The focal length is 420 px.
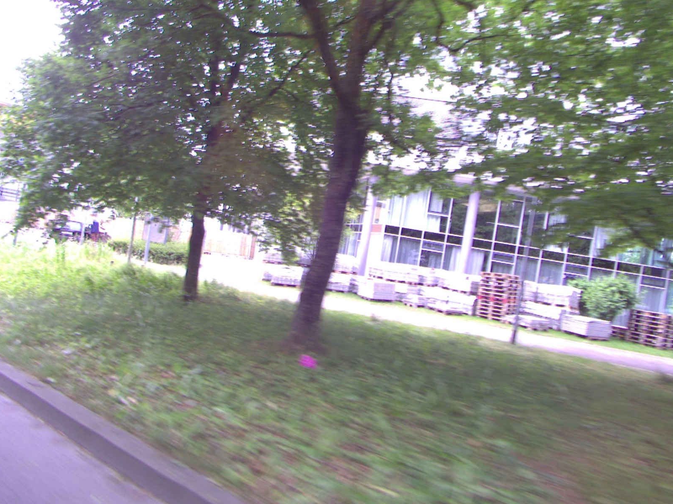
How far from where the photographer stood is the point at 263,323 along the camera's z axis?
7.48 metres

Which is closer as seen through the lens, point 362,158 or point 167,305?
point 362,158

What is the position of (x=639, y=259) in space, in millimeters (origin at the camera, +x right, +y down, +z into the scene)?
(17281, 428, 22641)

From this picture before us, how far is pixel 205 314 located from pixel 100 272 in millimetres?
3894

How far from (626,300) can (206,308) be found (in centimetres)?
1377

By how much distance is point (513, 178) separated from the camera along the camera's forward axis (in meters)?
6.29

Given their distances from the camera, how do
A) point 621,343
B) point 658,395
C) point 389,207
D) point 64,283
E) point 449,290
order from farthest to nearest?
1. point 389,207
2. point 449,290
3. point 621,343
4. point 64,283
5. point 658,395

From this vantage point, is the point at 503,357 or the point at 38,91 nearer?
the point at 38,91

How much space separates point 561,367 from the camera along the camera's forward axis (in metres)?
7.58

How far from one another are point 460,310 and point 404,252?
730cm

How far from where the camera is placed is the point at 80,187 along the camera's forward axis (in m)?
5.89

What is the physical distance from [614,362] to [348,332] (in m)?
6.90

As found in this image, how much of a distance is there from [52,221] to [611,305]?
15228 millimetres

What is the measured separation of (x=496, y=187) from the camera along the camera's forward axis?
7.69 meters

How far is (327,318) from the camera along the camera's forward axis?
9126mm

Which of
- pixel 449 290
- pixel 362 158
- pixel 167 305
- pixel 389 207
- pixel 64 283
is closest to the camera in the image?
pixel 362 158

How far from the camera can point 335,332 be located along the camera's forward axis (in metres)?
7.73

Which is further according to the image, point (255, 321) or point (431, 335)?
point (431, 335)

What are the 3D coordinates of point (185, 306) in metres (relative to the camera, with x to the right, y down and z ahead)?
(-2.85, 1.01, 8.07)

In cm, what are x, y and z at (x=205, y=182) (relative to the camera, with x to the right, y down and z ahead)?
(-188, -97, 615)

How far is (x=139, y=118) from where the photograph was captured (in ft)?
20.0

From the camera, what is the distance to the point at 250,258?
3849cm

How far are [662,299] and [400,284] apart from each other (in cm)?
1433
